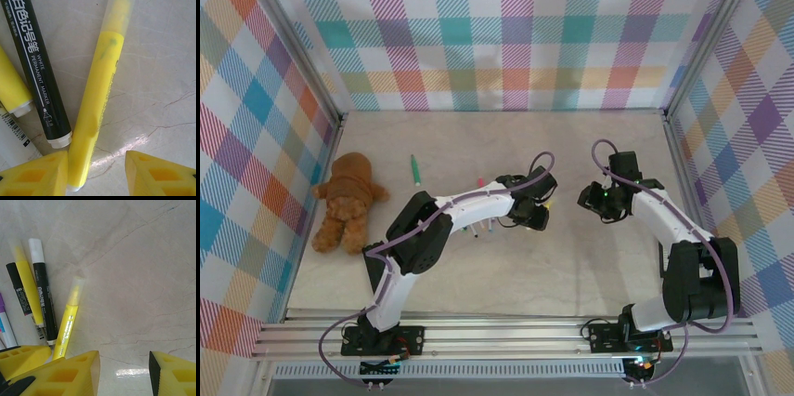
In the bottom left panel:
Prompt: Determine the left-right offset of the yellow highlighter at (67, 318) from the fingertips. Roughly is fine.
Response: left: 3 in

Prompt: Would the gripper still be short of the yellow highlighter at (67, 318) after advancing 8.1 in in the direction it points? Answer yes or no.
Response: no

